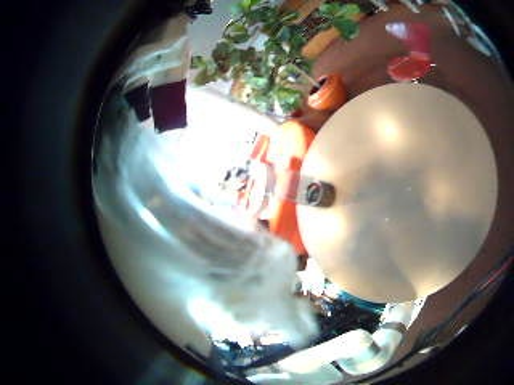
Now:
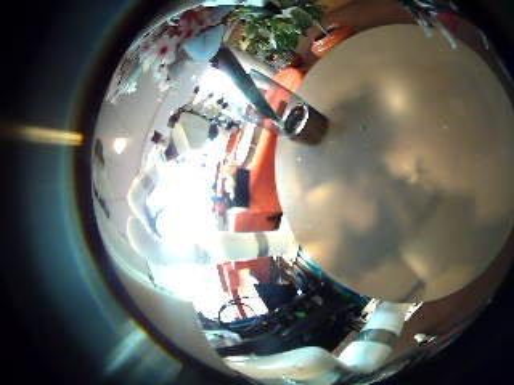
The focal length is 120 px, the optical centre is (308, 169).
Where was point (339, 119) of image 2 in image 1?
[344, 186]
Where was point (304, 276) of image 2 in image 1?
[331, 302]
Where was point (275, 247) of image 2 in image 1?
[306, 285]
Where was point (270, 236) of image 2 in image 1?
[302, 275]
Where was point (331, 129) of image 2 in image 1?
[338, 194]
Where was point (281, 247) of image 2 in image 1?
[311, 285]
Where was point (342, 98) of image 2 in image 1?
[343, 172]
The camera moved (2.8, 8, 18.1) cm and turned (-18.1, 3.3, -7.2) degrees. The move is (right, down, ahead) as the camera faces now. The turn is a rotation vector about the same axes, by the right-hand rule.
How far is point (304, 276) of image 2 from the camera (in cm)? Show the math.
Same point in image 1: (331, 302)
Lens distortion: too large to triangulate
Depth by eye ≈ 37.3 cm
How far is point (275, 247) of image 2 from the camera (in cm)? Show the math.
Same point in image 1: (306, 285)
Lens distortion: too large to triangulate
Depth by eye ≈ 37.6 cm
